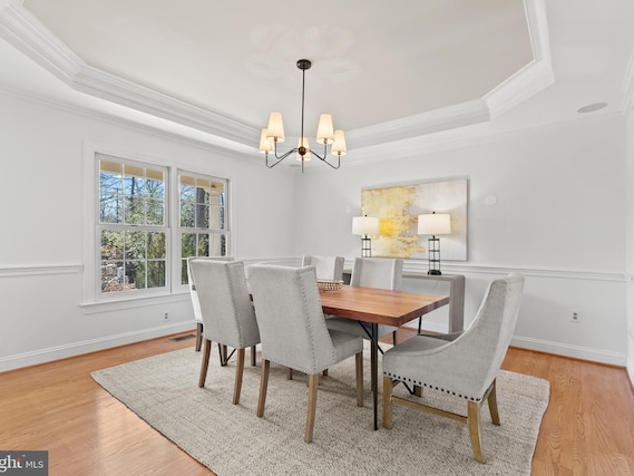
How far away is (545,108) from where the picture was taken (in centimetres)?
303

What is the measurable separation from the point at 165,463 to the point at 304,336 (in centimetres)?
95

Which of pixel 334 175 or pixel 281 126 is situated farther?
pixel 334 175

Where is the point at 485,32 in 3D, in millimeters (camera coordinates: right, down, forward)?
(1126, -1371, 2248)

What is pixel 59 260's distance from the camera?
3302 millimetres

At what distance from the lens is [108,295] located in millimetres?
3679

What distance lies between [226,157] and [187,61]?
203 cm

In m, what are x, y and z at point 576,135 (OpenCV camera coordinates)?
(2.54, -1.00, 3.27)

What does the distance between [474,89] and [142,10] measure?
8.85 feet

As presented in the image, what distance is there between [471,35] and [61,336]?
4.28 meters

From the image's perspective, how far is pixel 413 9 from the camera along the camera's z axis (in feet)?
6.71

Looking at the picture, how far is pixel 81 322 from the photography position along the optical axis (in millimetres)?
3439

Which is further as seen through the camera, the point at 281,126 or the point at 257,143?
the point at 257,143

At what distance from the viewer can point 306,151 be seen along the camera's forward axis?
291 centimetres

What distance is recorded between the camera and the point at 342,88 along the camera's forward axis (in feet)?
10.3

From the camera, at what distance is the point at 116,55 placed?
8.78ft

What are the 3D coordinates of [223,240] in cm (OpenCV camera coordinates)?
(-130, 3, 481)

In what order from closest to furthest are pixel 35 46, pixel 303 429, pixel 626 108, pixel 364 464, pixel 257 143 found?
pixel 364 464
pixel 303 429
pixel 35 46
pixel 626 108
pixel 257 143

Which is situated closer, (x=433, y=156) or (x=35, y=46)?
(x=35, y=46)

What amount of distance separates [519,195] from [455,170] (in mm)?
781

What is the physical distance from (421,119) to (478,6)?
185cm

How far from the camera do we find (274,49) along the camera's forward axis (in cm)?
253

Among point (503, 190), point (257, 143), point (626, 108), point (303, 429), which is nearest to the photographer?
point (303, 429)
